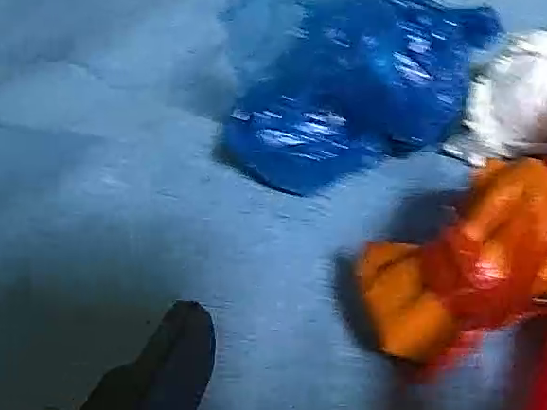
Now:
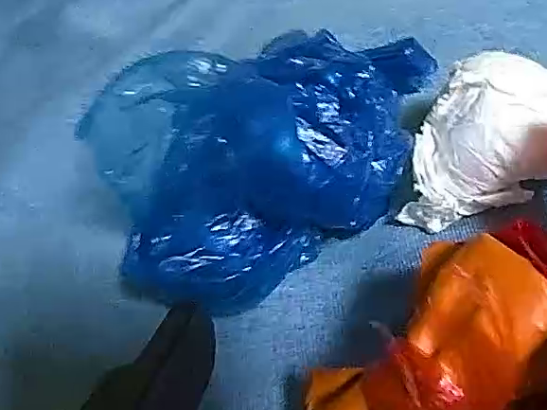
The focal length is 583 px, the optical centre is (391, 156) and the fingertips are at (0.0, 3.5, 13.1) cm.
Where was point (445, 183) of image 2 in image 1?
[492, 126]
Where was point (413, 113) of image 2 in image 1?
[477, 65]
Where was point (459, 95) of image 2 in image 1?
[516, 58]
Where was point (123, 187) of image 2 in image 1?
[246, 69]
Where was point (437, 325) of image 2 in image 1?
[487, 220]
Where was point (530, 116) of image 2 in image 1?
out of view
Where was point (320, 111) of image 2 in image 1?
[415, 43]
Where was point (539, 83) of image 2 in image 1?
out of view
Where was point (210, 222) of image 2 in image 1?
[310, 111]
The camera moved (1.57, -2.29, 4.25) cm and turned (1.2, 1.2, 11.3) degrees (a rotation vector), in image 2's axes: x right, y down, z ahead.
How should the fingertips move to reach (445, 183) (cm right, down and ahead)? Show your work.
Same point in image 1: (492, 126)
Lens distortion: small
Without the rotation = (492, 126) rotated by (-1.2, -1.2, -11.3) degrees = (473, 120)
Shift in y = 120 - 183 = -63 px
Pixels from centre = 120 - 156 = -36 px
Depth = (focal length * move down - pixels from centre * move ahead) / shift = (583 * (-2.29) - (-36) * 4.25) / (-63) = (-1335.07 - (-153)) / (-63) = -1182.07 / (-63) = 18.8 cm
Right of the camera = (x - centre x) * depth / focal length = (445 - 391) * 18.8 / 583 = 1.7 cm
Down from the camera = (y - centre y) * depth / focal length = (183 - 156) * 18.8 / 583 = 0.9 cm
From the fingertips = (right, down, depth) - fingertips = (1.7, 0.9, 18.8) - (0.0, 3.5, 13.1) = (1.7, -2.6, 5.7) cm
Between the fingers? no
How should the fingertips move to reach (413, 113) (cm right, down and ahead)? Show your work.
Same point in image 1: (477, 65)
Lens distortion: small
Without the rotation = (477, 65) rotated by (-1.2, -1.2, -11.3) degrees = (446, 64)
Shift in y = 64 - 113 = -49 px
Pixels from centre = 64 - 156 = -92 px
Depth = (focal length * move down - pixels from centre * move ahead) / shift = (583 * (-2.29) - (-92) * 4.25) / (-49) = (-1335.07 - (-391)) / (-49) = -944.07 / (-49) = 19.3 cm
Right of the camera = (x - centre x) * depth / focal length = (413 - 391) * 19.3 / 583 = 0.7 cm
Down from the camera = (y - centre y) * depth / focal length = (113 - 156) * 19.3 / 583 = -1.4 cm
From the fingertips = (right, down, depth) - fingertips = (0.7, -1.4, 19.3) - (0.0, 3.5, 13.1) = (0.7, -4.9, 6.2) cm
Between the fingers? no
